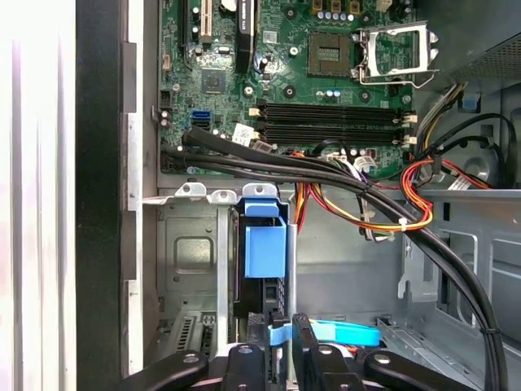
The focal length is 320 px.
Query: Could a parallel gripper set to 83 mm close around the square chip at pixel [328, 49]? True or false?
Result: true
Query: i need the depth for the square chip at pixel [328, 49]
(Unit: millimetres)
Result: 309 mm
